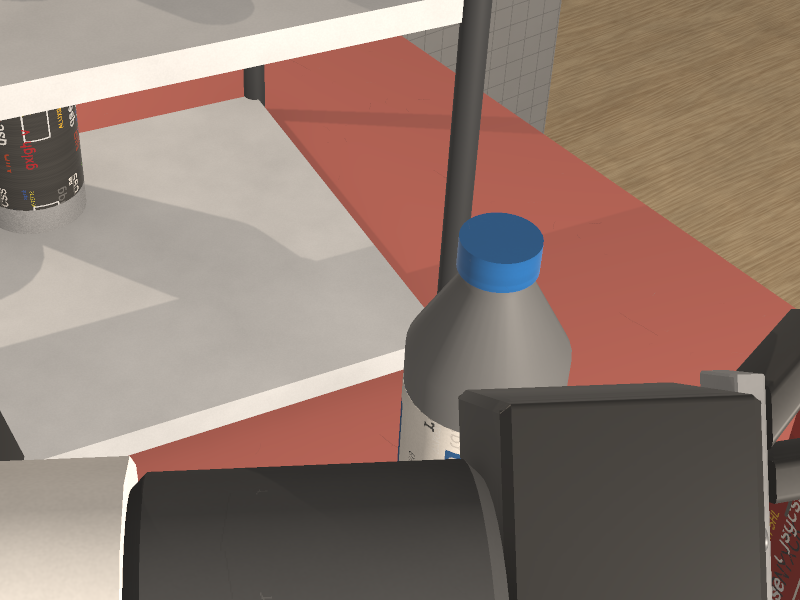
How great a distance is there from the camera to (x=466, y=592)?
0.795 feet

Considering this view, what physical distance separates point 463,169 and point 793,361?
14.45 inches

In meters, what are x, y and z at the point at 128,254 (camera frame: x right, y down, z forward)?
(-0.140, -0.023, 0.732)

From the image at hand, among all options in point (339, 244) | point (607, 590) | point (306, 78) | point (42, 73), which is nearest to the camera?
point (607, 590)

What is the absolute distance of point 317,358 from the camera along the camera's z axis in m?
0.678

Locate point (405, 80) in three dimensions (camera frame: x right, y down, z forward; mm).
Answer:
(3, -139, 904)

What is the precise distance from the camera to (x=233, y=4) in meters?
0.556

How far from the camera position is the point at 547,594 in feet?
0.813

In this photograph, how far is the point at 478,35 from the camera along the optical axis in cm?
58.2

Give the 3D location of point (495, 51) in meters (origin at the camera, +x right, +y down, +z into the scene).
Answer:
(0.122, -0.318, 1.819)

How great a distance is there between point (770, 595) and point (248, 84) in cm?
62.7

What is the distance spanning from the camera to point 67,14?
54.4cm

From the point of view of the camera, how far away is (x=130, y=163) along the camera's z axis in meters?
0.795

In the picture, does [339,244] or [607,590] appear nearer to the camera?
[607,590]

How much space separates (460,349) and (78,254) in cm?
29.2

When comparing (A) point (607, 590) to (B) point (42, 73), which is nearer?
(A) point (607, 590)

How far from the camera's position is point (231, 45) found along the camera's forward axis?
53.7 cm

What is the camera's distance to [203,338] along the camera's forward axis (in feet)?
2.246

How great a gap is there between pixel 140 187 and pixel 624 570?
569 mm

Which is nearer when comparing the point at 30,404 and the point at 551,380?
the point at 551,380

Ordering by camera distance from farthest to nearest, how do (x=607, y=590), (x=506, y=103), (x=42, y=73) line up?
(x=506, y=103), (x=42, y=73), (x=607, y=590)

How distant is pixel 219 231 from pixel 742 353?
0.277 meters

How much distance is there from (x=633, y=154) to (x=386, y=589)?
1851 mm
